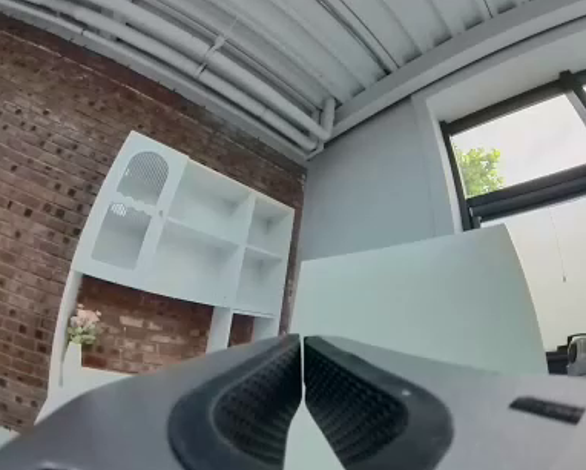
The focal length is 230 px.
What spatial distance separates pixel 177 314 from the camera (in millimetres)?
1171

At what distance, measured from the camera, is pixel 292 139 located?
5.503ft

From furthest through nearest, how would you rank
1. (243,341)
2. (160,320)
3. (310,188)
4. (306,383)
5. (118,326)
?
(310,188) → (243,341) → (160,320) → (118,326) → (306,383)

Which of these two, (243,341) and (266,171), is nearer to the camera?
(243,341)

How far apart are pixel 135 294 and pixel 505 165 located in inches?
89.46

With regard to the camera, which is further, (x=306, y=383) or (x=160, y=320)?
(x=160, y=320)

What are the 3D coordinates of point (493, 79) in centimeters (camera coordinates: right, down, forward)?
(126.8, -99.0, 99.8)

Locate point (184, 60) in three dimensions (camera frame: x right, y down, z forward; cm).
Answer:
(-66.7, -104.7, 113.0)

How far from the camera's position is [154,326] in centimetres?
108.1

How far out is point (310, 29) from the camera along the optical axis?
47.60 inches

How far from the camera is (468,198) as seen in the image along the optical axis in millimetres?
1161

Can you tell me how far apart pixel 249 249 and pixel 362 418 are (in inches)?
47.17

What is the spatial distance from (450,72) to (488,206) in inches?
36.67

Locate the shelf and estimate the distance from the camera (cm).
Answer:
[189, 228], 103.2 cm

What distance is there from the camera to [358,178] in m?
1.602

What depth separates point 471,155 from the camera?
128.6 cm

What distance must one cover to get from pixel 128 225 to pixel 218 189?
1.798 ft

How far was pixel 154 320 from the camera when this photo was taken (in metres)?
1.090
